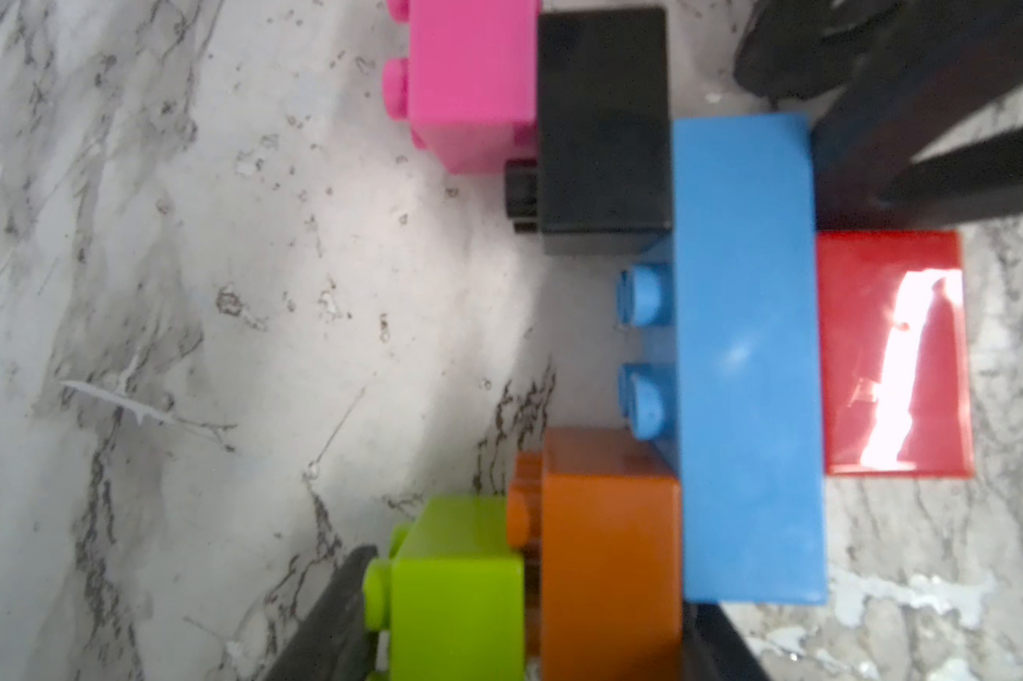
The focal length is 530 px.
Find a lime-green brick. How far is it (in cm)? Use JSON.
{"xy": [454, 573], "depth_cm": 7.5}
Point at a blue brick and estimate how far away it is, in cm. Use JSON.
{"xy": [719, 398], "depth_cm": 7.4}
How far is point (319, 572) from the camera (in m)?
0.114
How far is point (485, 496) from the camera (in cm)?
11.0
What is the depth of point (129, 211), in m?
0.128
